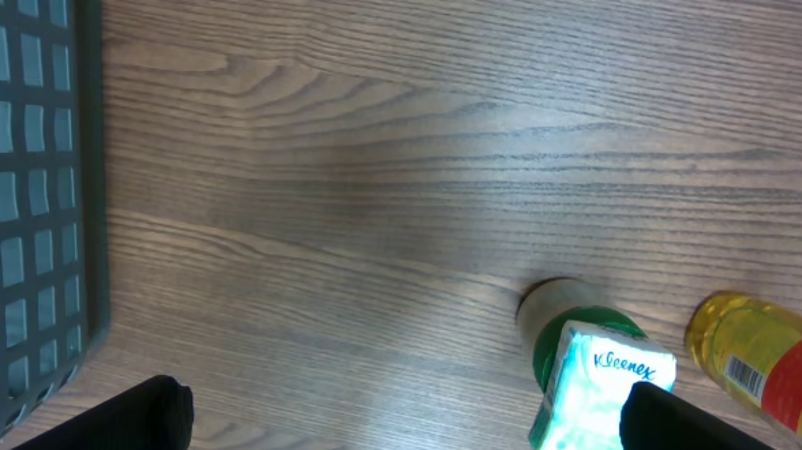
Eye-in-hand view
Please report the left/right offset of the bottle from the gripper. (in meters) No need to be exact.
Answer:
Right by 0.21 metres.
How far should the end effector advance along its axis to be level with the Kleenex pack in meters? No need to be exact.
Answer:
0.09 metres.
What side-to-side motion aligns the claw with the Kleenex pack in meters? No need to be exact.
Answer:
Right by 0.10 metres.
